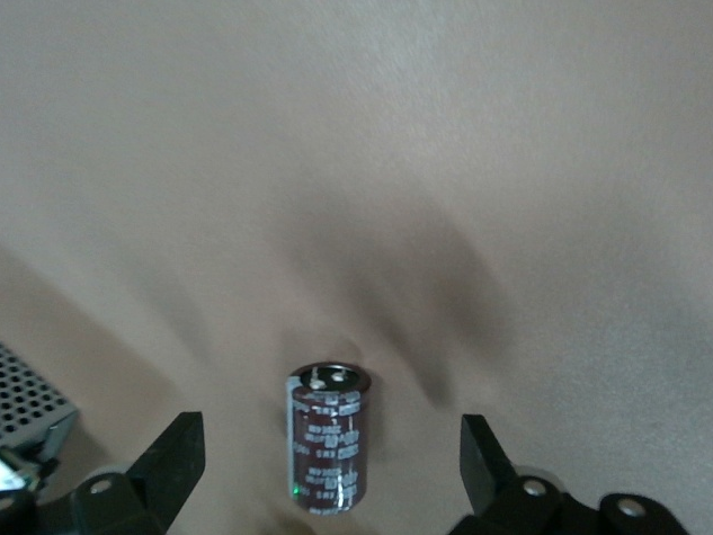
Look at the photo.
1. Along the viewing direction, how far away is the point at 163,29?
Close to 6.4 in.
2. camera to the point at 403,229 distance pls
6.2 in.
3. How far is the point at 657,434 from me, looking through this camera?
Depth: 5.9 in.
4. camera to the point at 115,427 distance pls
8.0 in.
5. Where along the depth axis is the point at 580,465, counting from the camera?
6.2 in or so.
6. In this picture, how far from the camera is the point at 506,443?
I'd say 6.4 in.
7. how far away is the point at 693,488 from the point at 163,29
approx 9.9 in
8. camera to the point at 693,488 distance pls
I'd estimate 5.9 in.
